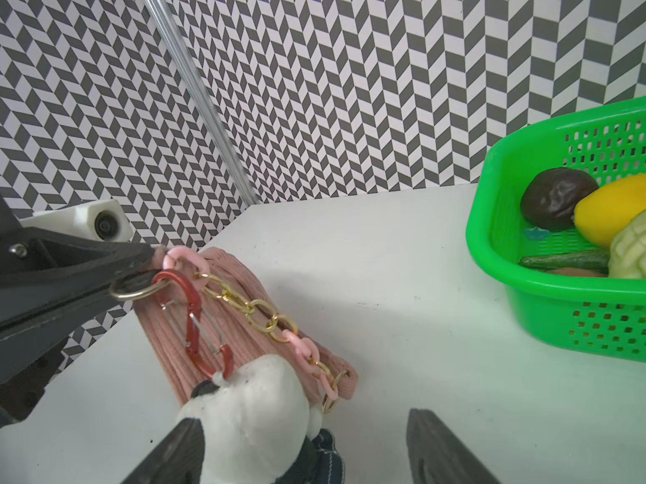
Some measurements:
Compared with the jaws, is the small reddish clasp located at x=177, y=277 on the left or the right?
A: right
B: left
B: left

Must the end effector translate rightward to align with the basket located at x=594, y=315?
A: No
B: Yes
B: Yes

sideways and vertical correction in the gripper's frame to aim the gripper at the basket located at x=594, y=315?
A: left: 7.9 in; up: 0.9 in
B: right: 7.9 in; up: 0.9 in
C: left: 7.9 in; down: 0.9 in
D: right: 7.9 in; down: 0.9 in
D: right: 7.9 in; down: 0.9 in

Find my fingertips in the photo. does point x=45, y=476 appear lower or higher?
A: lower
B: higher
A: lower

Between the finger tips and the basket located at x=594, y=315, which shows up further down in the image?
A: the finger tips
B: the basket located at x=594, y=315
A: the finger tips

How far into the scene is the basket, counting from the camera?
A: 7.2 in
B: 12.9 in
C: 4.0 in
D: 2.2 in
A: 7.2 in

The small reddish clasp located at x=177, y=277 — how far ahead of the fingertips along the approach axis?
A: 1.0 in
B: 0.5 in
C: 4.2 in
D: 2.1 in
D: 2.1 in

